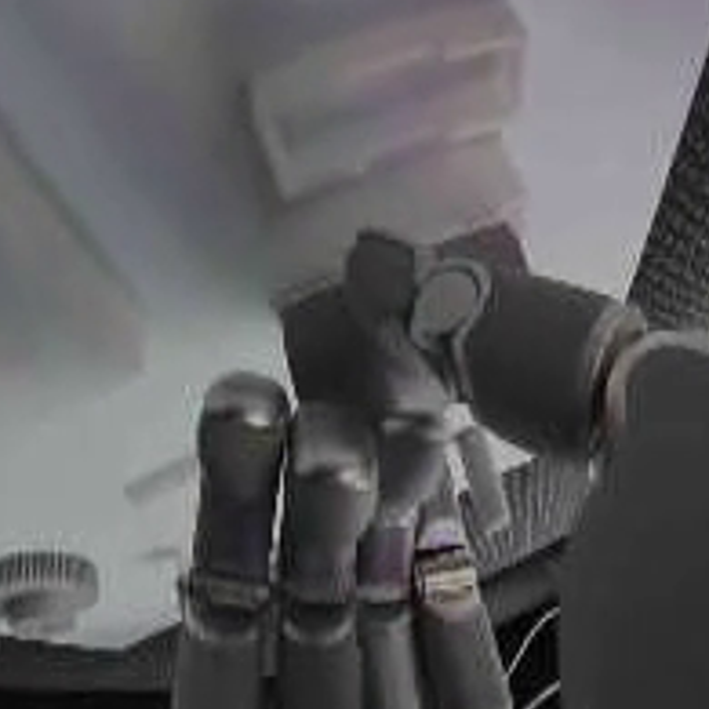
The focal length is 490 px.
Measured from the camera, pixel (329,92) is 0.097 m away.
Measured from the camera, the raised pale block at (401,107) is 0.103 m away.
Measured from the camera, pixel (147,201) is 0.112 m away.
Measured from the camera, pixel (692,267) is 0.196 m away.
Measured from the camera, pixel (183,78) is 0.095 m away.
